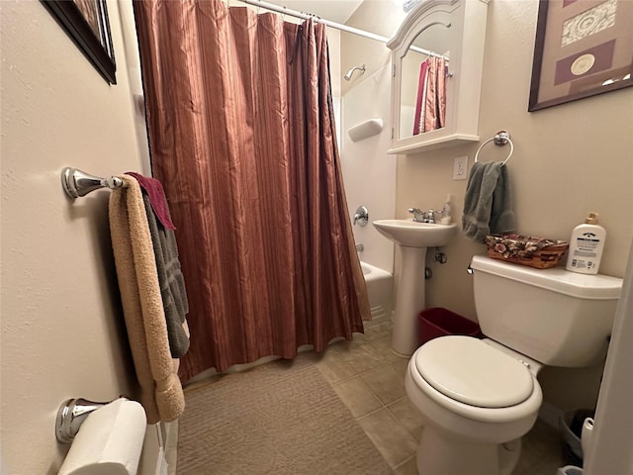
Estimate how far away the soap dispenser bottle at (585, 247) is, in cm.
91.9
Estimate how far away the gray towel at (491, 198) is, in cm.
116.1
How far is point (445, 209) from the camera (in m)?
1.434
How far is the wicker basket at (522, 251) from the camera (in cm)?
99.1
